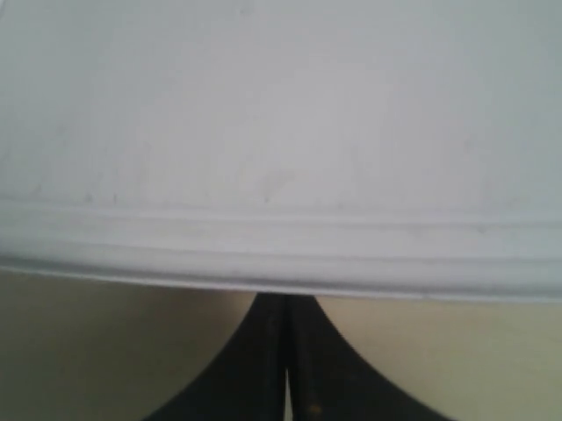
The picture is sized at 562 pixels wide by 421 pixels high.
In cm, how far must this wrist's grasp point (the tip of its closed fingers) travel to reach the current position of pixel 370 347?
3.3

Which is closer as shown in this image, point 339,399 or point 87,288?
point 339,399

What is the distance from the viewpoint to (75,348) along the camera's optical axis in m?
0.156

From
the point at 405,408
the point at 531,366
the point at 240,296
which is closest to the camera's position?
the point at 405,408

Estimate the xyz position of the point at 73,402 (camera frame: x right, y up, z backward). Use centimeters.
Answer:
(-7.1, -7.2, -15.0)

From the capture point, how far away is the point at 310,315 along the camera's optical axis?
3.76 inches

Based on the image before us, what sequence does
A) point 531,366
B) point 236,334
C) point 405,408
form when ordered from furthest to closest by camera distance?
point 531,366 → point 236,334 → point 405,408

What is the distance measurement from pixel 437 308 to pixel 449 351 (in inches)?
0.49

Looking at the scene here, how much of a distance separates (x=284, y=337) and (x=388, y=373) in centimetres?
5.2

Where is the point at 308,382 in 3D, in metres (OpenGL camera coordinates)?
(0.005, -0.031, -0.071)

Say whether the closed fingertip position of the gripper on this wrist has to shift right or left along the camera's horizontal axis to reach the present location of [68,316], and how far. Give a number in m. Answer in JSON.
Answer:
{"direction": "left", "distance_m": 0.079}

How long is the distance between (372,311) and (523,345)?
0.140ft

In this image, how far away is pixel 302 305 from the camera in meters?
0.101

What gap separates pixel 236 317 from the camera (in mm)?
147

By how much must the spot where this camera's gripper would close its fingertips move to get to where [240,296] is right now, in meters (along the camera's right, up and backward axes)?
(-0.015, -0.002, -0.029)

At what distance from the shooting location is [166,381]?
14.5 centimetres

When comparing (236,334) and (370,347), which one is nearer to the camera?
(236,334)

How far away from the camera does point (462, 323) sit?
13.0 cm

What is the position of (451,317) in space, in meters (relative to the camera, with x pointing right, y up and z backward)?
(0.052, -0.037, -0.132)

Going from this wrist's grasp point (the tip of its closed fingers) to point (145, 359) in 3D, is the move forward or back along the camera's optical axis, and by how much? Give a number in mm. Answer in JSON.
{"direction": "forward", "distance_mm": 29}

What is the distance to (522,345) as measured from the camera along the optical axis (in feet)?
0.409

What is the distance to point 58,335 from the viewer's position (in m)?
0.159

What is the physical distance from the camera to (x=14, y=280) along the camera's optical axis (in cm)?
17.0

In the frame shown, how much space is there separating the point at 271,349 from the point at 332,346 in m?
0.012

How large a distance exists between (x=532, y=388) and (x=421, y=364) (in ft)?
0.097

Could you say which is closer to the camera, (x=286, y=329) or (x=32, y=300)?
(x=286, y=329)
